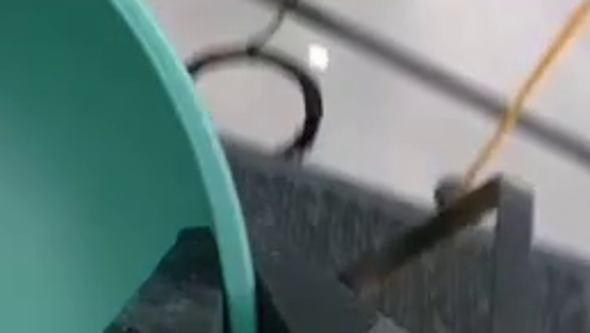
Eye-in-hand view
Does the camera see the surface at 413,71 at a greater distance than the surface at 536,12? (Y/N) N.
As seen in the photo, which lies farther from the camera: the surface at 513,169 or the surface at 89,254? surface at 513,169
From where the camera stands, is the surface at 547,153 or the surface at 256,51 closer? surface at 256,51
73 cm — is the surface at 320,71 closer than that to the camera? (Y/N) N.
